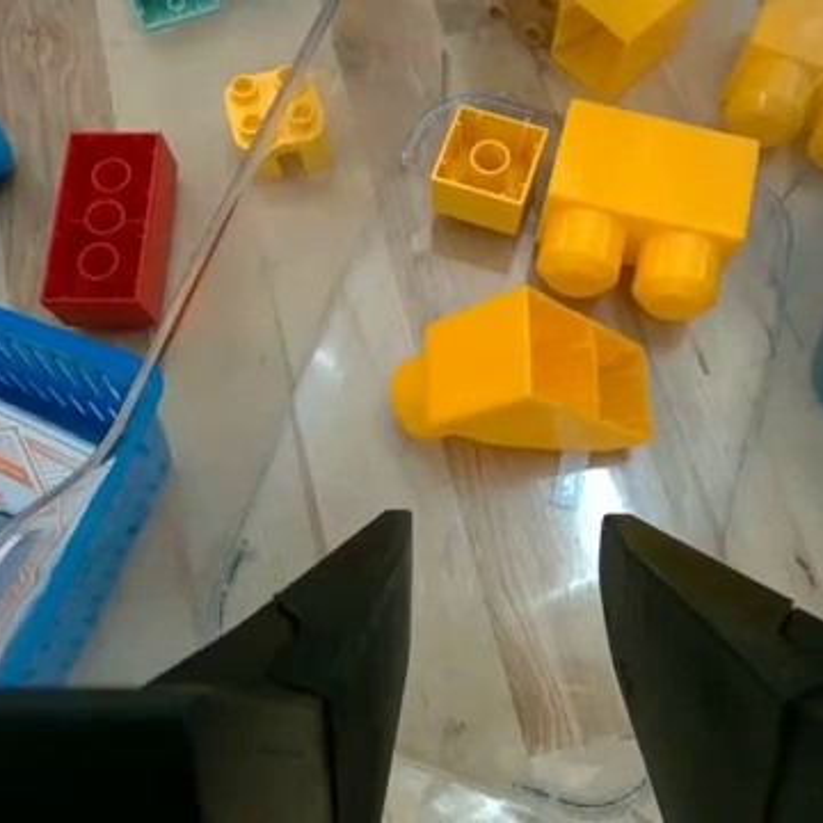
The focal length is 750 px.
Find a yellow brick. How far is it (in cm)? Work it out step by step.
Position in the image: (481, 181)
Edges: (469, 220), (502, 117)
Span in the image = √((502 - 469)² + (220 - 117)²) = 108 px
Physical span ≈ 3.6 cm
Depth = focal length × physical span / span in the image = 750 × 3.6 / 108 = 25.0 cm
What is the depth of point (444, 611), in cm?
23.0
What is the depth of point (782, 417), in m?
0.25
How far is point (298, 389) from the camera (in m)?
0.25
